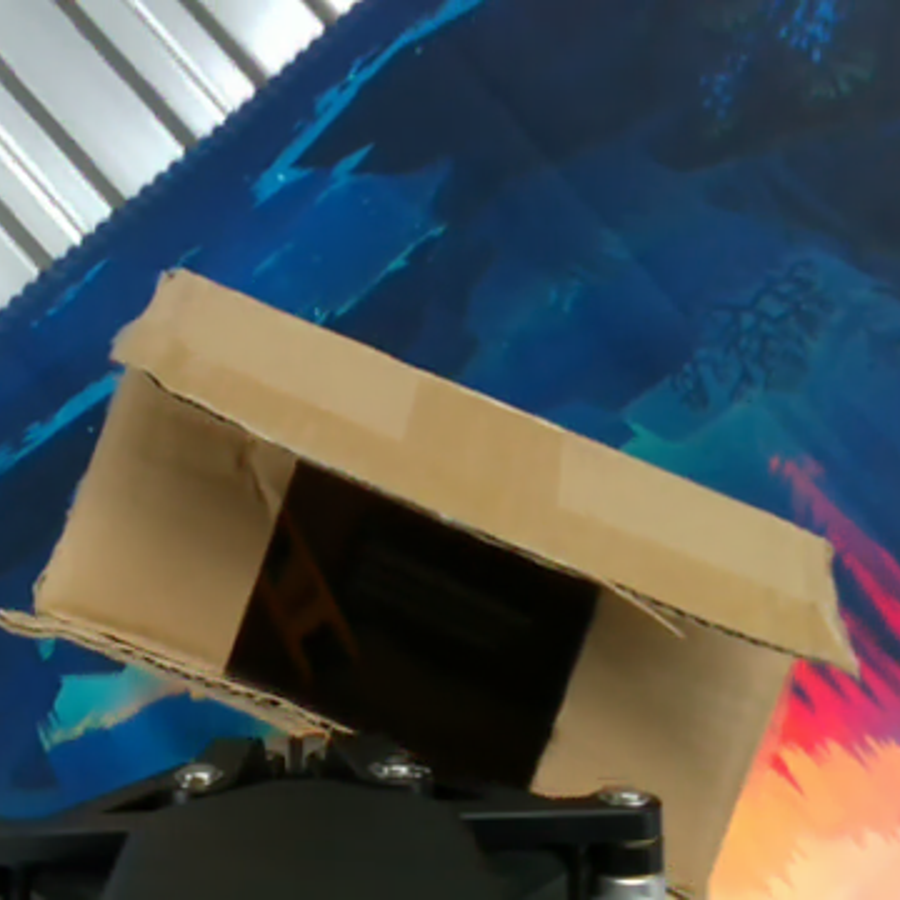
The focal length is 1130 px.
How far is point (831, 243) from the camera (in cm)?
47.7
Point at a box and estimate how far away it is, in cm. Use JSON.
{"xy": [403, 566], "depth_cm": 43.8}
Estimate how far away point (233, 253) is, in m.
0.47
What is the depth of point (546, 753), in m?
0.32
